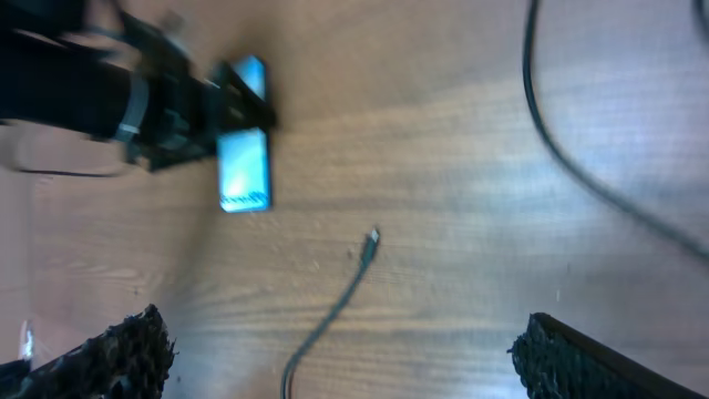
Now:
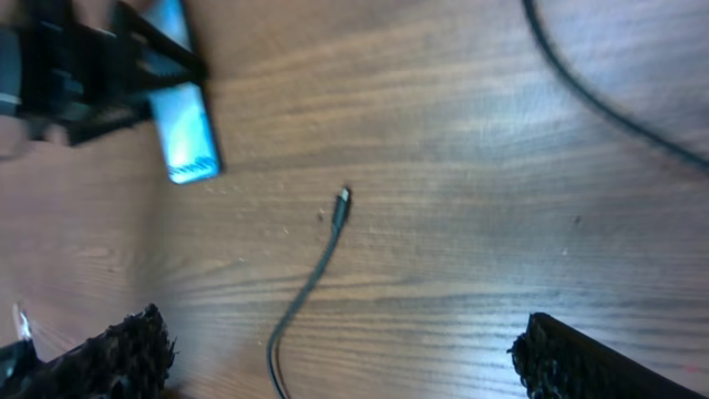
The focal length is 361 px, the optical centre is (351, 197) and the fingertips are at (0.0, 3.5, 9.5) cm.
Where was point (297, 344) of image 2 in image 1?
[312, 373]
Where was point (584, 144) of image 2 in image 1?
[573, 211]
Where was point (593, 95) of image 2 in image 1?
[581, 174]
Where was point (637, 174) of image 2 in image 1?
[614, 237]
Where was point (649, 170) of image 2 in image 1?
[623, 234]
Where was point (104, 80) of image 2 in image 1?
[204, 121]
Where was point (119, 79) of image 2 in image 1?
[216, 121]
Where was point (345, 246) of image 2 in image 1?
[369, 282]
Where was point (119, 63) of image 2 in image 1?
[216, 109]
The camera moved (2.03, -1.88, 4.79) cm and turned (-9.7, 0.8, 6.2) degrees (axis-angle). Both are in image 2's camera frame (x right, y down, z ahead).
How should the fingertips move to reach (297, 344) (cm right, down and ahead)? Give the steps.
In image 1: (312, 373)
Lens distortion: small
With the camera's turn undone = (312, 373) rotated by (9.7, -0.8, -6.2) degrees = (324, 306)
Disparity in y = 306 − 344 = -38 px
Pixels from centre = 306 − 197 = 109 px
Depth = (focal length × move down − pixels from centre × move ahead) ÷ disparity = (361 × (-1.88) − 109 × 4.79) ÷ (-38) = (-678.68 − 522.11) ÷ (-38) = -1200.79 ÷ (-38) = 31.6 cm
Right of the camera = (x − centre x) × depth ÷ focal length = (297 − 351) × 31.6 ÷ 361 = -4.7 cm
Down from the camera = (y − centre y) × depth ÷ focal length = (344 − 197) × 31.6 ÷ 361 = 12.9 cm
Offset = (right, down, depth) − fingertips = (-4.7, 12.9, 31.6) − (0.0, 3.5, 9.5) = (-4.7, 9.4, 22.1) cm
If I closed now, would that point be between the fingertips? no
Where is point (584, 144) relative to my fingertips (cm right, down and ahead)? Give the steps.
In image 1: (573, 211)
Lens distortion: small
With the camera's turn undone = (573, 211) rotated by (9.7, -0.8, -6.2) degrees = (566, 126)
Disparity in x = 566 − 584 = -18 px
Pixels from centre = 566 − 351 = 215 px
Depth = (focal length × move right − pixels from centre × move ahead) ÷ disparity = (361 × 2.03 − 215 × 4.79) ÷ (-18) = (732.83 − 1029.85) ÷ (-18) = -297.02 ÷ (-18) = 16.5 cm
Right of the camera ≈ 10.8 cm
Down from the camera ≈ -2.5 cm
Offset = (right, down, depth) − fingertips = (10.8, -2.5, 16.5) − (0.0, 3.5, 9.5) = (10.8, -6.0, 7.0) cm
If I closed now, would that point be between the fingertips? no
